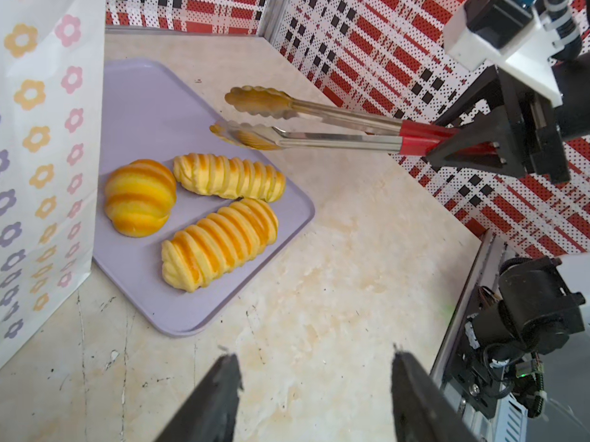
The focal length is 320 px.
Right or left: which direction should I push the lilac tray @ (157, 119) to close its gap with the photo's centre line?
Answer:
Right
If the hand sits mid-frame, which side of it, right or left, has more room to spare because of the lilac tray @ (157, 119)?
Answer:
Right
